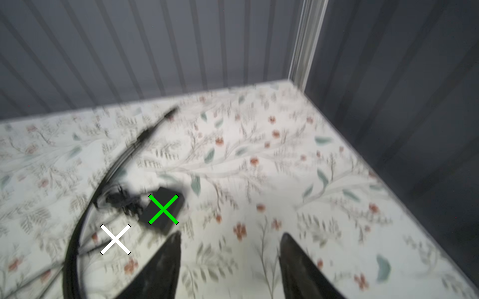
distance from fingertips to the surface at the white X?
0.187m

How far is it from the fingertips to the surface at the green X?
0.133m

